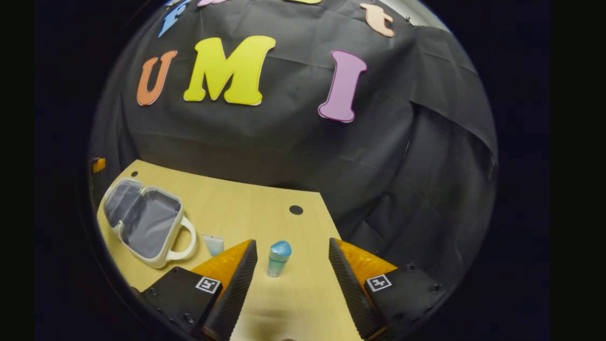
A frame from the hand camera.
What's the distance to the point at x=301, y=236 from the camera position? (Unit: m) 0.559 m.
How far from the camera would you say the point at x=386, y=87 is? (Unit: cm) 63.9 cm.
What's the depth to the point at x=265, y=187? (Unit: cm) 78.4 cm.
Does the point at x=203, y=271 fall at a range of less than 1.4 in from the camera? No.
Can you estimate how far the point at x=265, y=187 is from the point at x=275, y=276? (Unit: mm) 481 mm.
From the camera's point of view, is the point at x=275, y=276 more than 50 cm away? No.
